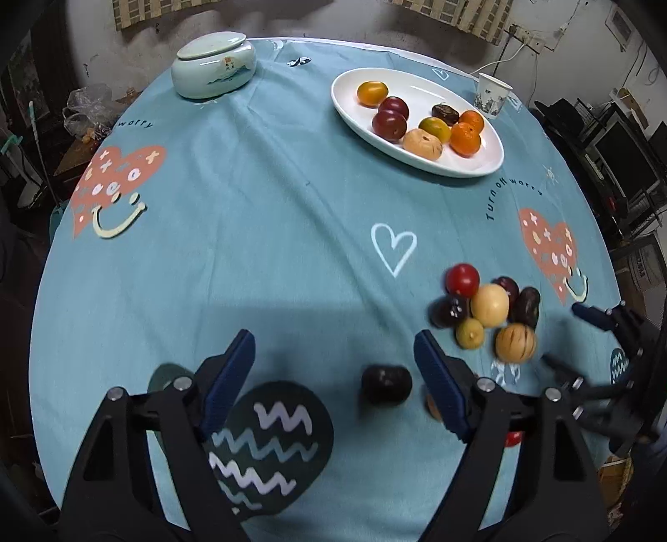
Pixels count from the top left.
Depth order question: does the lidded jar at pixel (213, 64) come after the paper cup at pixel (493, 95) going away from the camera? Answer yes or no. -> No.
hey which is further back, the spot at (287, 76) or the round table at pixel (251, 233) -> Probably the spot at (287, 76).
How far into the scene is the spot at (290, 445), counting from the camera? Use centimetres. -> It's roughly 14.4 centimetres from the lens.
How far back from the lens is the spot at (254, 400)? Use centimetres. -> Roughly 15.4 centimetres from the viewpoint.
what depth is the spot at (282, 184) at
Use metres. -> Roughly 0.230 metres.
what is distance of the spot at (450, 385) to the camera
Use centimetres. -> Roughly 7.7 centimetres.
